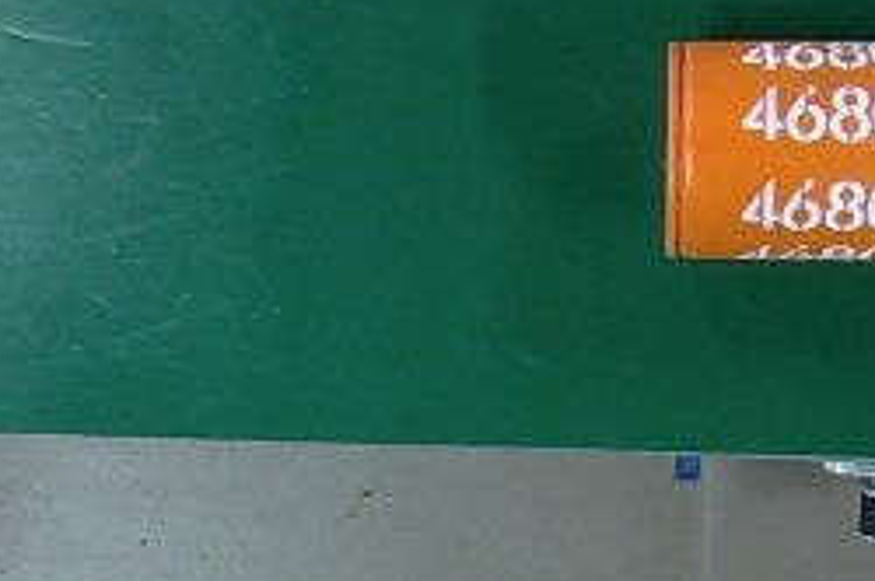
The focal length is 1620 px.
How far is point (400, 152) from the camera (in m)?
0.373
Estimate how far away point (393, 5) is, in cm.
36.5
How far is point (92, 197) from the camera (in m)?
0.378
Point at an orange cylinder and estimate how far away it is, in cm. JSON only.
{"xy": [813, 145], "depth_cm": 33.7}
